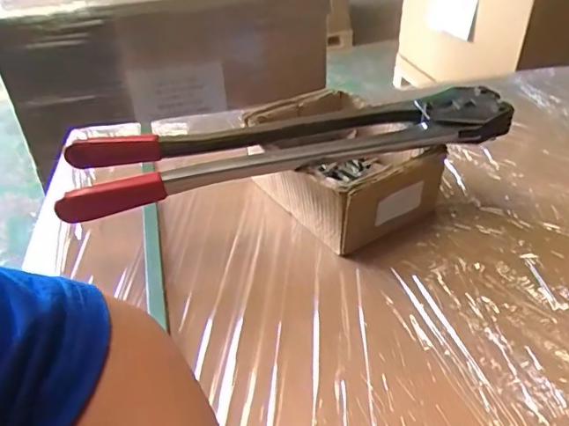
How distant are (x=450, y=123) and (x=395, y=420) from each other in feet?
1.030

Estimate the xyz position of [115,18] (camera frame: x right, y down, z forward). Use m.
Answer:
(-0.411, -0.473, 1.255)

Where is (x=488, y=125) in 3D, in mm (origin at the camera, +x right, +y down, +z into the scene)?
(222, -95, 561)

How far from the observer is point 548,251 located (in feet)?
1.781

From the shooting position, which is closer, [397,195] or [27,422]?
[27,422]

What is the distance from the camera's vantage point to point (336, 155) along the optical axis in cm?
54.4

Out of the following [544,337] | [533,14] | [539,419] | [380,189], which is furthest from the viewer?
[533,14]

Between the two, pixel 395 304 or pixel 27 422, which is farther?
pixel 395 304

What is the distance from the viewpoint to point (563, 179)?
0.647 m

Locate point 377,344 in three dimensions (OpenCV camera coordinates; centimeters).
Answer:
(8.3, 11.8, 46.3)

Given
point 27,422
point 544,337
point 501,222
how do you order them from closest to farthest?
point 27,422, point 544,337, point 501,222

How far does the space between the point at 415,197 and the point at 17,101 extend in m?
1.031

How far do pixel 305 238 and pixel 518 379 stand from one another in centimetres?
26.0

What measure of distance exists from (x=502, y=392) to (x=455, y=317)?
0.084 m

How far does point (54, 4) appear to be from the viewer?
125.5 cm

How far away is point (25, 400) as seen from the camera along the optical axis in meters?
0.180

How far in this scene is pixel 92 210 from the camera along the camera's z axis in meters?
0.496

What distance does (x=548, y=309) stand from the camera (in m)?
0.490

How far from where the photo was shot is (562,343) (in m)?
0.462

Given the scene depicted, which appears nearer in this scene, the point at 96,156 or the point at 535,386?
the point at 535,386

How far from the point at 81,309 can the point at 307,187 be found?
14.21 inches

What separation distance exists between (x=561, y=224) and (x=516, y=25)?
180.9 centimetres

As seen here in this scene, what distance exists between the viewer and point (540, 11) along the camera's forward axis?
2016 millimetres
